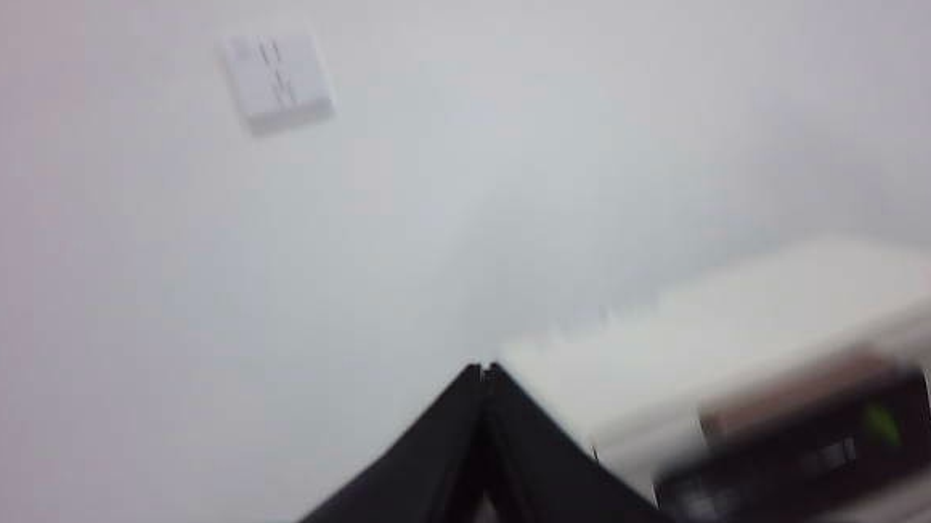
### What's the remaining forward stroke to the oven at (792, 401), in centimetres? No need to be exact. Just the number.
32

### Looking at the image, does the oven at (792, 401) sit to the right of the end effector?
Yes.

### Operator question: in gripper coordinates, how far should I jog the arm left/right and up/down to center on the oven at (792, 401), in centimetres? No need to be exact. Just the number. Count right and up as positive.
(21, -20)

